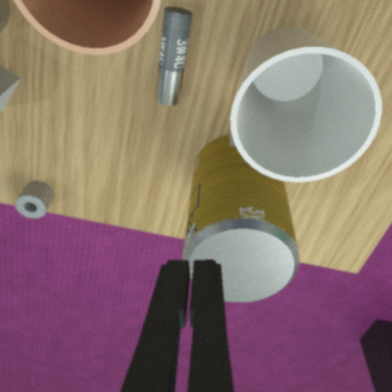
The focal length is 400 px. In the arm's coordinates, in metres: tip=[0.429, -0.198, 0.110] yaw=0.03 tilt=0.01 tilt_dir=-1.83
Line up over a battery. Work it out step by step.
Battery: pixel (172, 55)
Spot straight below the gripper: (212, 43)
Error right in the image: about -0.026 m
Error up in the image: about -0.003 m
Image right, in the arm's axes = (cos(yaw), sin(yaw)) = (cos(0.03), sin(0.03)) = (1.000, 0.030)
Image up, in the arm's axes = (-sin(yaw), cos(yaw)) = (-0.030, 1.000)
Move = error right * image right + error up * image up = -0.026 * (1.000, 0.030) + (-0.003) * (-0.030, 1.000) = (-0.026, -0.004) m
Goal = tip + move = (0.429, -0.198) + (-0.026, -0.004) = (0.403, -0.202) m
Length of the move = sqrt((-0.026)^2 + (-0.004)^2) = 0.026 m
Already lined up (within 0.02 m)? 0.026 >= 0.02, so no
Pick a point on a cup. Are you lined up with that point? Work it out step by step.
Cup: pixel (303, 106)
Spot straight below the gripper: (212, 43)
Error right in the image: about 0.066 m
Error up in the image: about -0.042 m
Image right, in the arm's axes = (cos(yaw), sin(yaw)) = (cos(0.03), sin(0.03)) = (1.000, 0.030)
Image up, in the arm's axes = (-sin(yaw), cos(yaw)) = (-0.030, 1.000)
Move = error right * image right + error up * image up = 0.066 * (1.000, 0.030) + (-0.042) * (-0.030, 1.000) = (0.067, -0.040) m
Goal = tip + move = (0.429, -0.198) + (0.067, -0.040) = (0.496, -0.238) m
Length of the move = sqrt(0.067^2 + (-0.040)^2) = 0.078 m
Lined up (within 0.02 m)? 0.078 >= 0.02, so no
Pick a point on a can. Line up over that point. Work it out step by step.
Can: pixel (239, 223)
Spot straight below the gripper: (212, 43)
Error right in the image: about 0.017 m
Error up in the image: about -0.073 m
Image right, in the arm's axes = (cos(yaw), sin(yaw)) = (cos(0.03), sin(0.03)) = (1.000, 0.030)
Image up, in the arm's axes = (-sin(yaw), cos(yaw)) = (-0.030, 1.000)
Move = error right * image right + error up * image up = 0.017 * (1.000, 0.030) + (-0.073) * (-0.030, 1.000) = (0.019, -0.072) m
Goal = tip + move = (0.429, -0.198) + (0.019, -0.072) = (0.448, -0.270) m
Length of the move = sqrt(0.019^2 + (-0.072)^2) = 0.074 m
Already lined up (within 0.02 m)? 0.074 >= 0.02, so no
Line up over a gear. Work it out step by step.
Gear: pixel (35, 199)
Spot straight below the gripper: (212, 43)
Error right in the image: about -0.149 m
Error up in the image: about -0.123 m
Image right, in the arm's axes = (cos(yaw), sin(yaw)) = (cos(0.03), sin(0.03)) = (1.000, 0.030)
Image up, in the arm's axes = (-sin(yaw), cos(yaw)) = (-0.030, 1.000)
Move = error right * image right + error up * image up = -0.149 * (1.000, 0.030) + (-0.123) * (-0.030, 1.000) = (-0.145, -0.127) m
Goal = tip + move = (0.429, -0.198) + (-0.145, -0.127) = (0.284, -0.325) m
Length of the move = sqrt((-0.145)^2 + (-0.127)^2) = 0.193 m
Already lined up (within 0.02 m)? 0.193 >= 0.02, so no
